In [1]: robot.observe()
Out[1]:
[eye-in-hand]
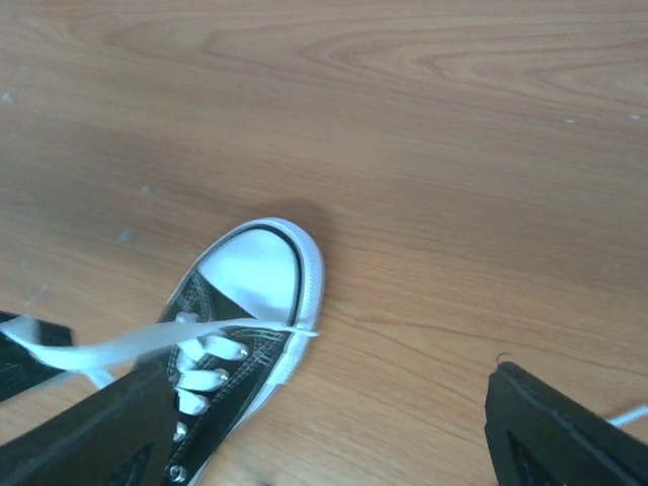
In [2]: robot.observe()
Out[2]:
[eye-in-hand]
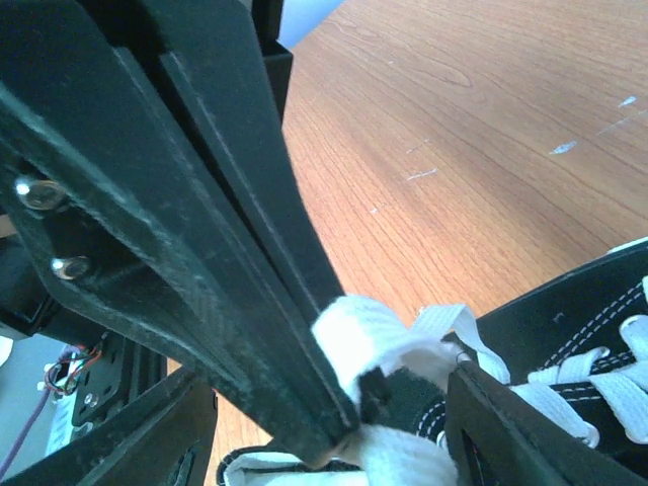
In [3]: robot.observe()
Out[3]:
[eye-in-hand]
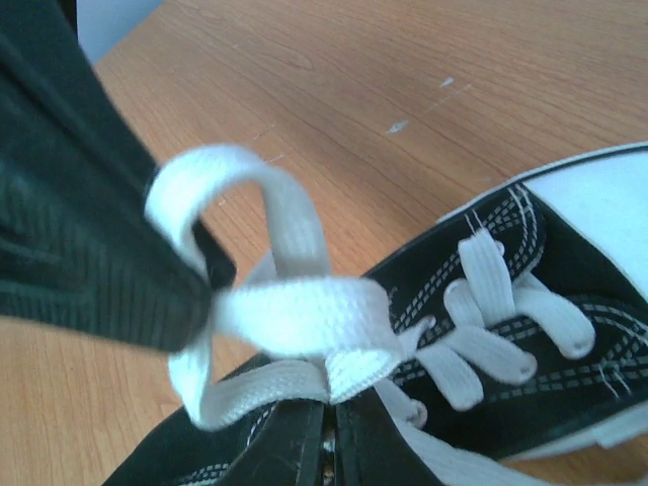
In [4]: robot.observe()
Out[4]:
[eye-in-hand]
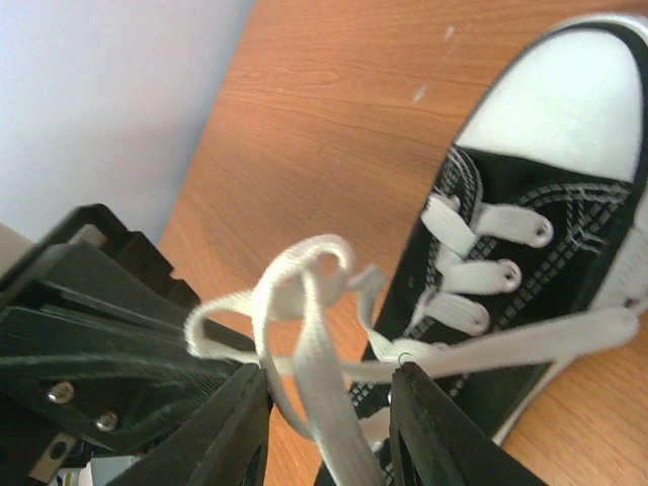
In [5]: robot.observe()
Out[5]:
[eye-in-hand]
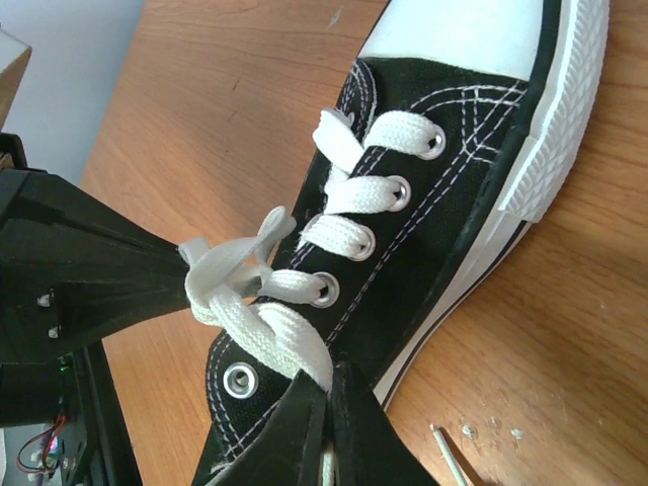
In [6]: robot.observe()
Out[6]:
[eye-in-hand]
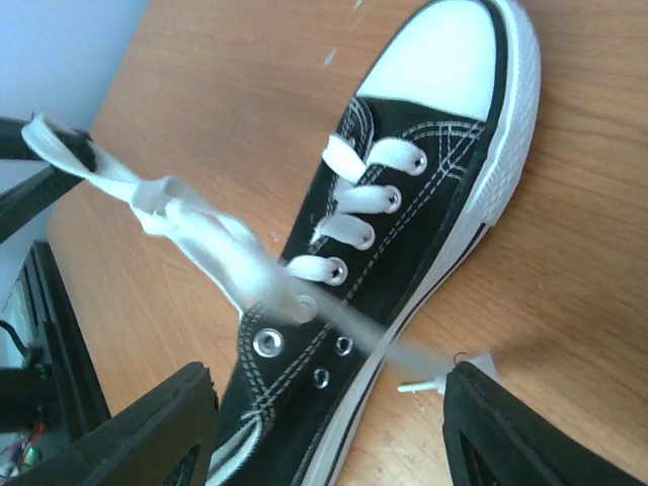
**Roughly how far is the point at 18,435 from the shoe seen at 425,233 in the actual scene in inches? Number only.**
18.2

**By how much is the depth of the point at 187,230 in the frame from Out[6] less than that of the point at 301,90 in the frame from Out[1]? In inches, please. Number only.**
6.8

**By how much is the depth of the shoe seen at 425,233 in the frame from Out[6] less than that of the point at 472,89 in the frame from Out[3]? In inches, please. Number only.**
2.7

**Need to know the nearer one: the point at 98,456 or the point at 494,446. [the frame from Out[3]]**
point at 494,446

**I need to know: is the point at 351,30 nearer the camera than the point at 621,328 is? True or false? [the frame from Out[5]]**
false

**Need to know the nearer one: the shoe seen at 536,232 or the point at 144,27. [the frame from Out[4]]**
shoe seen at 536,232

